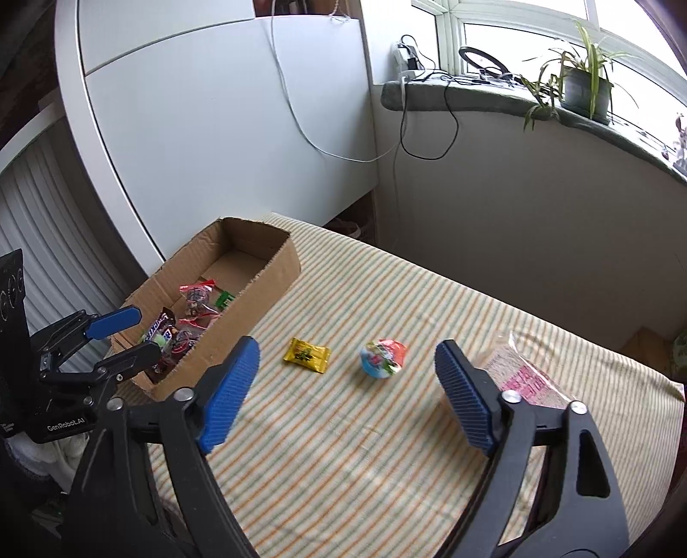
From the look of it, the spot at pixel (207, 302) is 31.5 centimetres from the camera.
Between the spot at pixel (126, 285) and the spot at pixel (370, 298), the lens is nearest to the spot at pixel (370, 298).
Seen from the camera, the spot at pixel (381, 350) lies at a depth of 24.0 centimetres.
